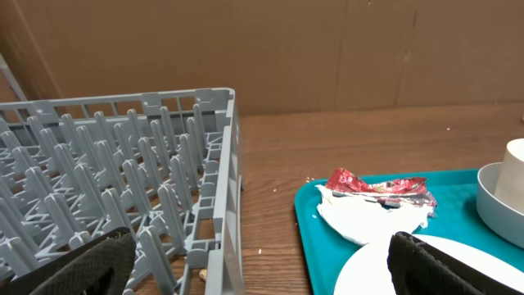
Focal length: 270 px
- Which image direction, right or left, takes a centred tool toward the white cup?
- right
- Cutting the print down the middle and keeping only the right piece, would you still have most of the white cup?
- yes
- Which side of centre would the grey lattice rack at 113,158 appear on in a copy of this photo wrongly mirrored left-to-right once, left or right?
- right
